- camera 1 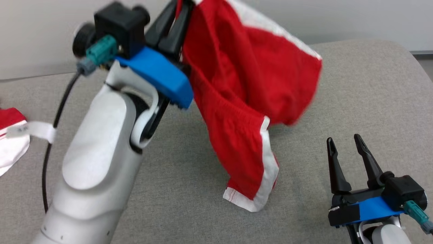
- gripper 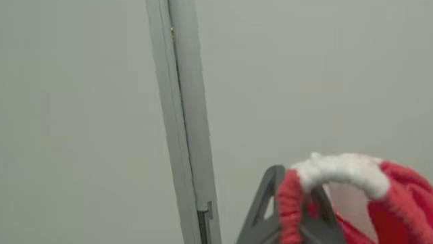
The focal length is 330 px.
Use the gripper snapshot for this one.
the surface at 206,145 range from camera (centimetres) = 47.0
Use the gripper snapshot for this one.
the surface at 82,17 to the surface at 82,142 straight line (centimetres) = 13.7
